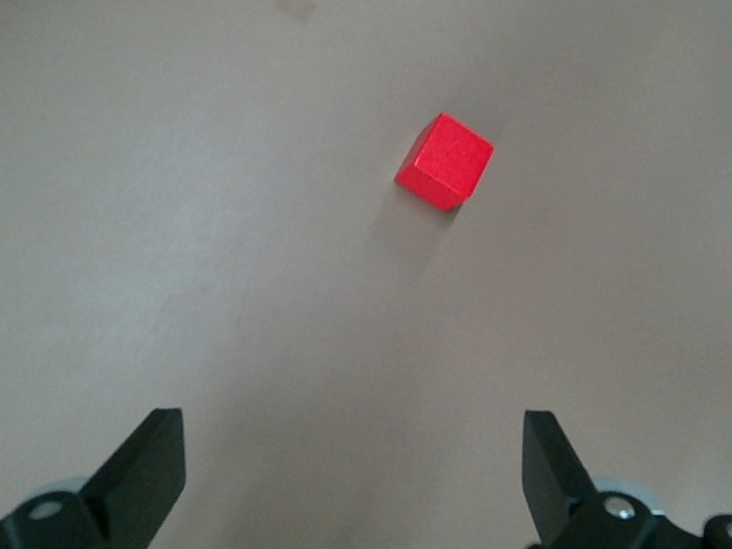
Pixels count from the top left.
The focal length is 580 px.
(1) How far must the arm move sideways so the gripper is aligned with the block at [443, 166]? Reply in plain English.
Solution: To be in line with the block at [443, 166], the fingertips should slide 4.8 cm right.
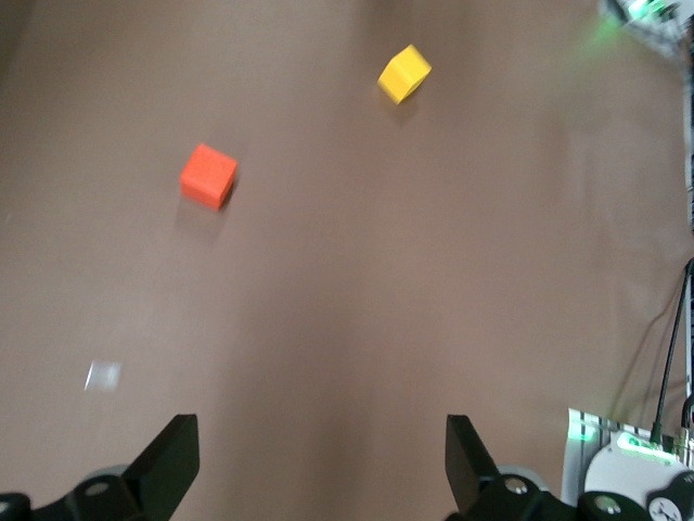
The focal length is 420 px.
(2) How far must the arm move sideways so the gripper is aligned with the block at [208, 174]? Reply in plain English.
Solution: To be in line with the block at [208, 174], the fingertips should slide 15.4 cm left.
